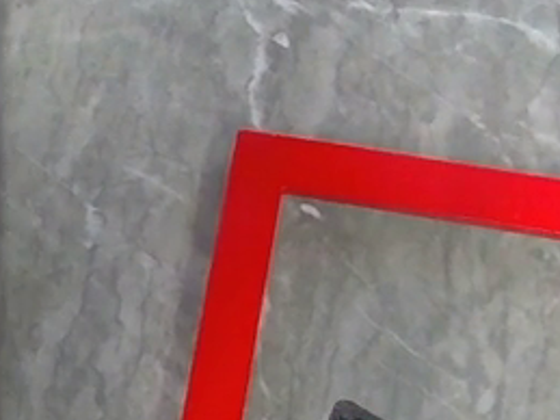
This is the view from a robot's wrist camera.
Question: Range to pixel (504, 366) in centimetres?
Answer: approx. 36.6 centimeters

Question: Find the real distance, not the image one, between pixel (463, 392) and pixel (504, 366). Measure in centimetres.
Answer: approx. 1.9 centimeters

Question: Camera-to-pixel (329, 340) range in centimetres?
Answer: approx. 35.9 centimeters

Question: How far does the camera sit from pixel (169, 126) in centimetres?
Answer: approx. 37.6 centimeters

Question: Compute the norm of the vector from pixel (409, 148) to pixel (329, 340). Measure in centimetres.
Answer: approx. 8.4 centimeters

